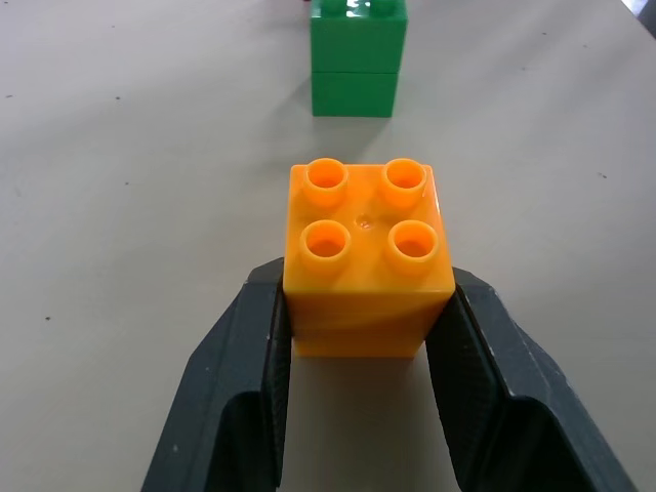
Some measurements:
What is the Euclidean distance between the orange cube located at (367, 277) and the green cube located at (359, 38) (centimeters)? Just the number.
9.7
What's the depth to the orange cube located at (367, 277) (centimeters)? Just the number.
7.6
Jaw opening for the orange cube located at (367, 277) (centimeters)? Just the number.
3.2
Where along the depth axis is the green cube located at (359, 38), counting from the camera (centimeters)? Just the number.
13.5
